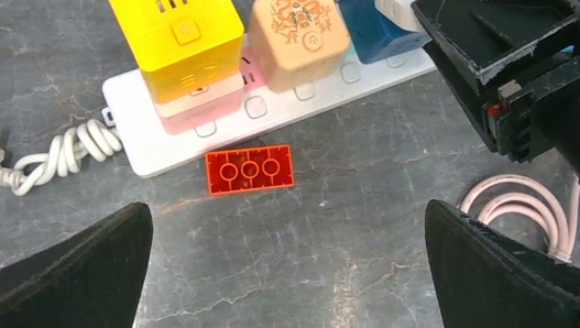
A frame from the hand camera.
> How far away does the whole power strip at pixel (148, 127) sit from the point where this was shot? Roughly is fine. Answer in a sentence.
As far as I can tell, the whole power strip at pixel (148, 127) is 35 cm from the camera.
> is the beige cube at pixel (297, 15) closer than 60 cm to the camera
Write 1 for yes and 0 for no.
1
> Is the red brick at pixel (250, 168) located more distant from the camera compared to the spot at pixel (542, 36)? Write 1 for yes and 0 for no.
1
